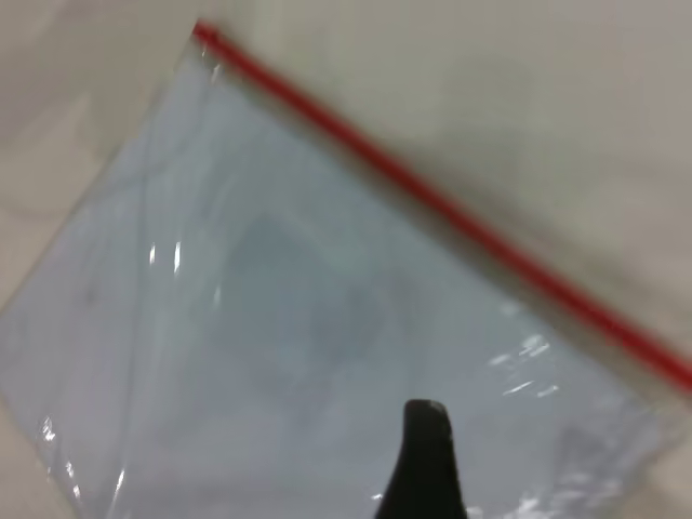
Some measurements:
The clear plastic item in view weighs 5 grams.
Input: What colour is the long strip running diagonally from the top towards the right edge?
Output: The strip is red.
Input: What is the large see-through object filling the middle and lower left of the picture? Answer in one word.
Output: Bag
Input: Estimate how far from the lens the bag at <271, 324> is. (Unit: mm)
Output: From the viewpoint of this photo, the bag at <271, 324> is 320 mm away.
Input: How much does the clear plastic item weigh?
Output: 5 grams
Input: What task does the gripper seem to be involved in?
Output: It seems to be handling a clear plastic zip bag.
